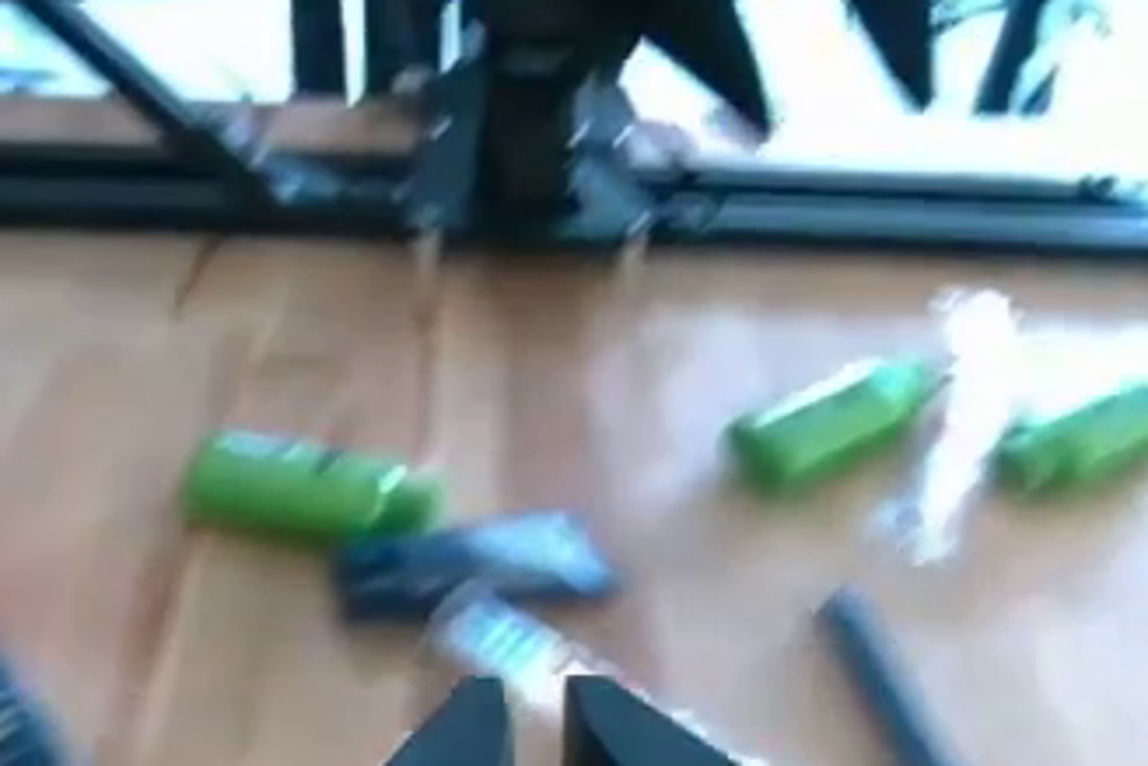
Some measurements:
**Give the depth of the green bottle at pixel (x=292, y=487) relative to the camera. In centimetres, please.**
43.0

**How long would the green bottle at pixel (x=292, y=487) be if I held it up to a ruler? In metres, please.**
0.099

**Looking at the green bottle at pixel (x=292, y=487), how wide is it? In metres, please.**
0.037

